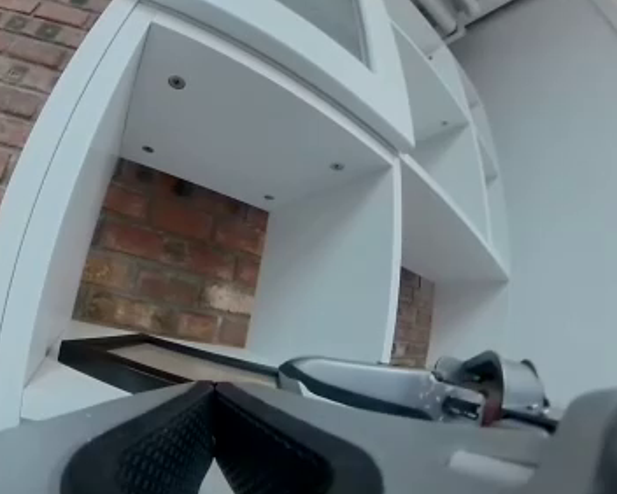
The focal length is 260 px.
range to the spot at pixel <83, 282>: 28.9 cm
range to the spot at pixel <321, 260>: 32.6 cm
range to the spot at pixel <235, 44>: 16.7 cm
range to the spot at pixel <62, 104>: 8.4 cm
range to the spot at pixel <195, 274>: 42.0 cm
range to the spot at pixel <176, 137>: 25.1 cm
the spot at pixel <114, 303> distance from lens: 31.9 cm
